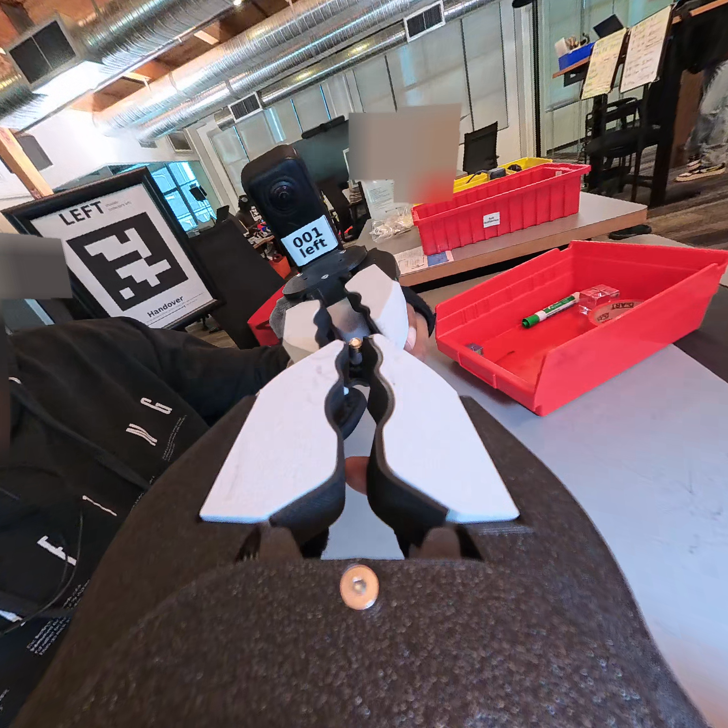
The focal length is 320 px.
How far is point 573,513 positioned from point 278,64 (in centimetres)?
655.8

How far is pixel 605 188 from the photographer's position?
3199 millimetres

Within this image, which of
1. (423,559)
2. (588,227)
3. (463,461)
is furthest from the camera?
(588,227)

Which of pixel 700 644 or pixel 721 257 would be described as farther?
pixel 721 257

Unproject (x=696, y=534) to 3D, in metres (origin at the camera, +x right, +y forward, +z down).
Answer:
(0.263, 0.254, 0.135)

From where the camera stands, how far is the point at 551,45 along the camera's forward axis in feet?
14.894

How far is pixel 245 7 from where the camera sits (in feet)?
13.308

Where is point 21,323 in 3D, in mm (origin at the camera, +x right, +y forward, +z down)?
(-988, 905, -115)

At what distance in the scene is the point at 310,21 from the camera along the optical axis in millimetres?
4218

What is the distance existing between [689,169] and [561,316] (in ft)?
12.924

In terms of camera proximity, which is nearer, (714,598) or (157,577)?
(157,577)

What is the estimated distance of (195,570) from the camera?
5.5cm

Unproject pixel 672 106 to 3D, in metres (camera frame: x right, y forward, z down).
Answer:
(2.271, 2.366, -1.888)

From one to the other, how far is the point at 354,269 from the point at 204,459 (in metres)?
0.185

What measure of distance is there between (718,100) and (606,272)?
12.233 feet

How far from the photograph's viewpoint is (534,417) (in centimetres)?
39.6

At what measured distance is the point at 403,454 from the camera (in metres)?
0.077

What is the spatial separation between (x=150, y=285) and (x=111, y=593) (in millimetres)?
788

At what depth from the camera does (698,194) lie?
2628mm

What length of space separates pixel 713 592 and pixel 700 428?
0.164 meters

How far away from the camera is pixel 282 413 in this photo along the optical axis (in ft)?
0.290

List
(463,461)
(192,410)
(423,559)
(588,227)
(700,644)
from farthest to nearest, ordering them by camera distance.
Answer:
(588,227) → (192,410) → (700,644) → (463,461) → (423,559)

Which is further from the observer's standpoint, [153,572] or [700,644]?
[700,644]
